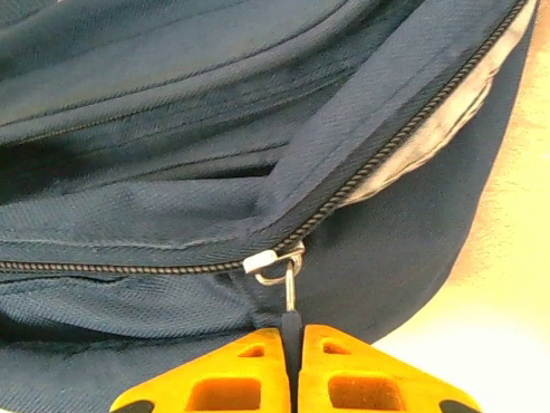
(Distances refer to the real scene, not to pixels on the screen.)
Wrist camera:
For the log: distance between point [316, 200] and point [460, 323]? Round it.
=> 10 cm
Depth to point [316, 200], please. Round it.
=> 9 cm
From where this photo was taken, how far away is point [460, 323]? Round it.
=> 15 cm
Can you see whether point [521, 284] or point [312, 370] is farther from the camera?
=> Point [521, 284]
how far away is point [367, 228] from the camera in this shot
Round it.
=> 11 cm
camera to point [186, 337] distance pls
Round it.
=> 11 cm
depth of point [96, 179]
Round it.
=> 16 cm
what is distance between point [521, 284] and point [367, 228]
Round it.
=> 7 cm
